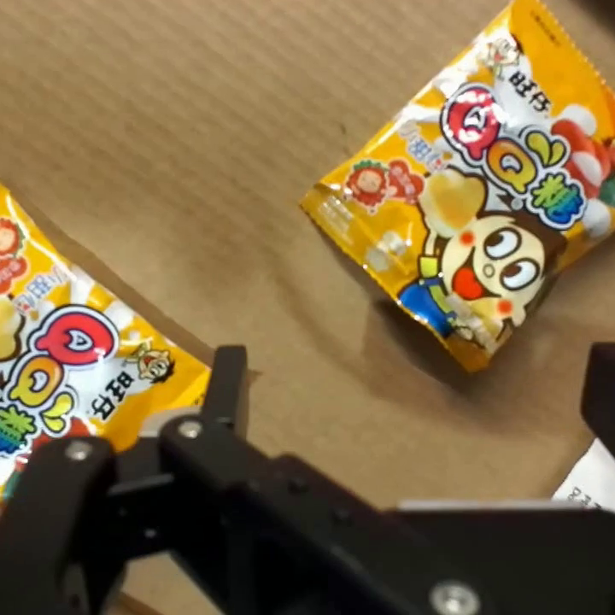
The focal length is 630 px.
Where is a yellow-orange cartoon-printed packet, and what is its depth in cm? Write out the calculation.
Location: (515, 163)
Opposite edges: (385, 289), (604, 85)
Size in pixels = sqrt((604 - 385)**2 + (289 - 85)**2) = 299 px
Physical size ~ 11.0 cm
Distance = focal length * physical size / size in pixels = 630 * 11.0 / 299 = 23.2 cm
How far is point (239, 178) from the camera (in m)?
0.23
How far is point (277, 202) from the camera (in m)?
0.23
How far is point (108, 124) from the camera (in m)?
0.22
